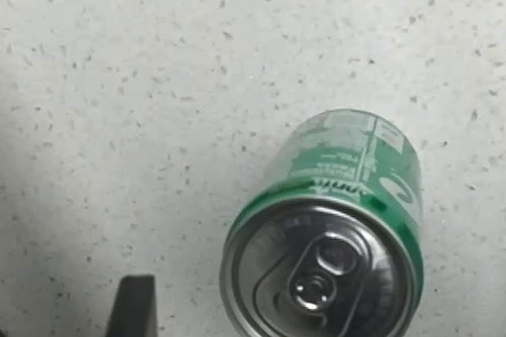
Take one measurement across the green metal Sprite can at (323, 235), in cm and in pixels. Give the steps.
Actual size ≈ 5.1 cm
Endpoints: (251, 199), (422, 284)
Apparent size = sqrt((422 - 251)^2 + (284 - 199)^2) = 191 px
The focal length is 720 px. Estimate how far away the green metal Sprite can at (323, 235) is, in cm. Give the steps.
Distance = focal length * actual size / apparent size = 720 * 5.1 / 191 = 19.2 cm
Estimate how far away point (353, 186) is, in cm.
19.5
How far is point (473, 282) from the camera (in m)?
0.297
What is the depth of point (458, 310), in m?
0.303
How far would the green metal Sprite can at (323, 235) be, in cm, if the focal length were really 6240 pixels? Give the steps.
Distance = focal length * actual size / apparent size = 6240 * 5.1 / 191 = 166.6 cm
